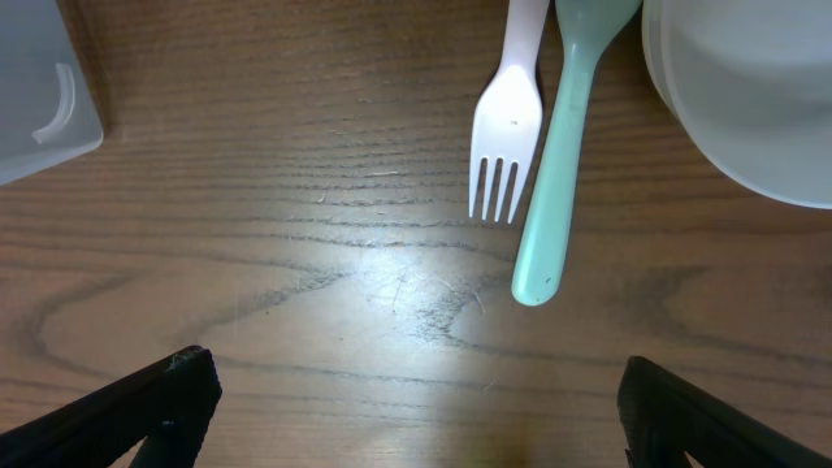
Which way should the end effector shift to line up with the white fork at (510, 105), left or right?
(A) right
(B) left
A
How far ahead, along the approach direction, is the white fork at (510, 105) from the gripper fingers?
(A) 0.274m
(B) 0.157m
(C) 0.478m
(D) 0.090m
D
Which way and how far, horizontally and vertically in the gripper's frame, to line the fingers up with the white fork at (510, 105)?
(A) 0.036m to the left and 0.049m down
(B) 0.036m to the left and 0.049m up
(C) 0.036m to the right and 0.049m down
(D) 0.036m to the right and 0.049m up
D
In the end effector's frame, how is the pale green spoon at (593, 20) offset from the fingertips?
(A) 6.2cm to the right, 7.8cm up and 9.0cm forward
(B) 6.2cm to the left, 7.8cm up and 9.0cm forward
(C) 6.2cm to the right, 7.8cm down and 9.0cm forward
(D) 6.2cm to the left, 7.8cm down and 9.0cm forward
A
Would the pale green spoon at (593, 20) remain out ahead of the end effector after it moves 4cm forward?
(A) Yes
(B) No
A
